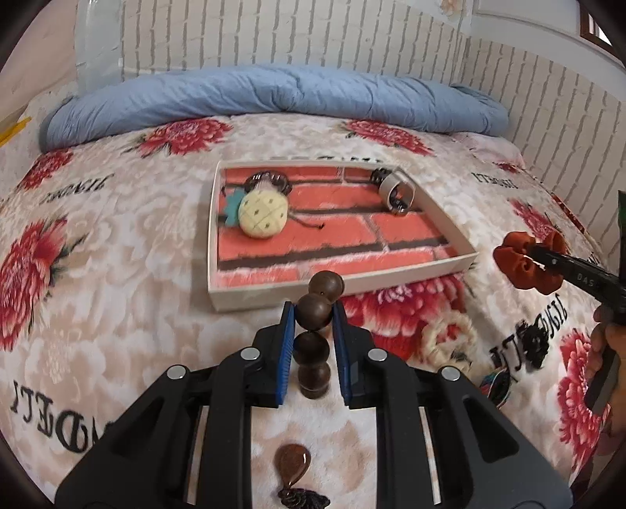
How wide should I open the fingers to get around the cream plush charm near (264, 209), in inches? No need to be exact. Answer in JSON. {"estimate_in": 2}
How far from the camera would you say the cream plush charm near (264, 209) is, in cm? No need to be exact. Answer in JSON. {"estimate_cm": 26}
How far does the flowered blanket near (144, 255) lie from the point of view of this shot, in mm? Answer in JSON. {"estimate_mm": 237}
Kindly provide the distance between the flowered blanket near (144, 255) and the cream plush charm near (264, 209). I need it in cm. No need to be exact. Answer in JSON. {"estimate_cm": 16}
